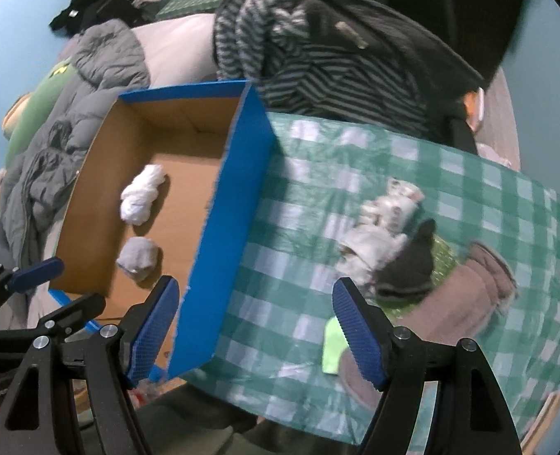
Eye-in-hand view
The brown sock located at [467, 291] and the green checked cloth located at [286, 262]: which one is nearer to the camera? the brown sock
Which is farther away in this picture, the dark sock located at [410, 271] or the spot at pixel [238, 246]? the spot at pixel [238, 246]
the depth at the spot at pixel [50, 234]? 77.1 centimeters
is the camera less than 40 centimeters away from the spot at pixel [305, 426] yes
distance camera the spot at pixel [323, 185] 30.4 centimeters
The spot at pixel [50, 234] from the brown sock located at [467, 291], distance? 130.2 centimeters
